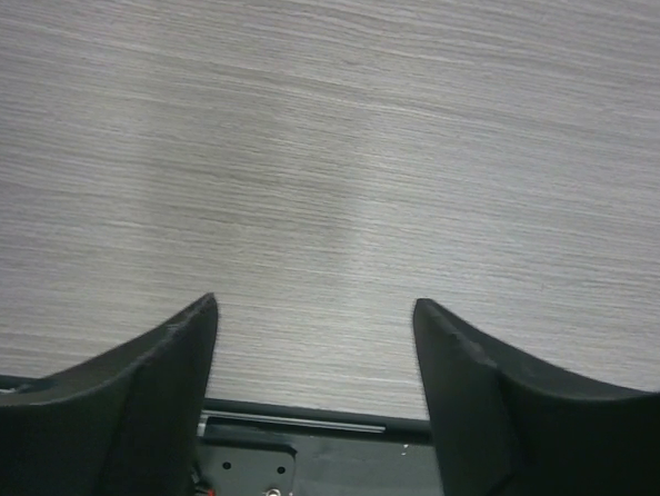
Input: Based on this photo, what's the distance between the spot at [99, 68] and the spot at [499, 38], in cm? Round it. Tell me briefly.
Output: 26 cm or so.
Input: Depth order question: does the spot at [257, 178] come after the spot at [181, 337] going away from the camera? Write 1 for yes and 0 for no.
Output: 1
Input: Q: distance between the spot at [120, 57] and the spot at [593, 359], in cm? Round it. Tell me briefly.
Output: Around 40 cm.
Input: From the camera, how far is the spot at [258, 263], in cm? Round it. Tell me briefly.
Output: The depth is 30 cm.
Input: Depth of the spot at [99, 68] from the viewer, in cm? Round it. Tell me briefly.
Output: Its depth is about 28 cm.
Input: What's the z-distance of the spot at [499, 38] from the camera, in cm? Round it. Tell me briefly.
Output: 30 cm or so.
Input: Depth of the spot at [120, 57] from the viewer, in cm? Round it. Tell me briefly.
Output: About 28 cm.
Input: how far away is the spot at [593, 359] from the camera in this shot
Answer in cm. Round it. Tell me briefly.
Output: It's 34 cm away.
